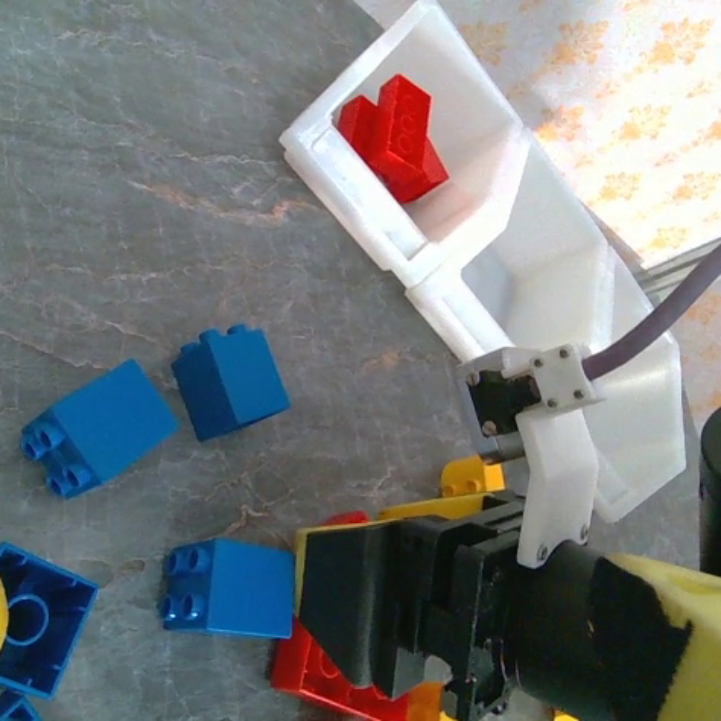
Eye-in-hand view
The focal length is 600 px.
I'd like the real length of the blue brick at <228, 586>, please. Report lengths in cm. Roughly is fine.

around 5 cm

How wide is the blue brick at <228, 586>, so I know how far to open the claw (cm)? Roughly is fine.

Approximately 3 cm.

